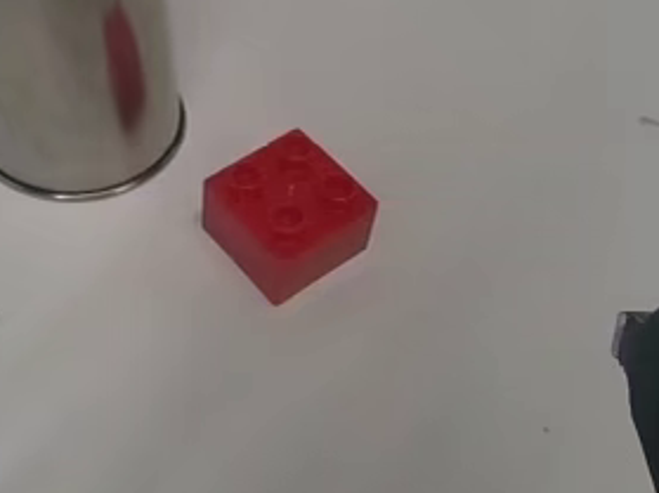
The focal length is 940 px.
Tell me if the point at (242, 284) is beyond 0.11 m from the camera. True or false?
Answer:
True
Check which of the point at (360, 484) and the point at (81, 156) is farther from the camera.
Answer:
The point at (81, 156)
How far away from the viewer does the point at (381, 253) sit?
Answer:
0.247 m
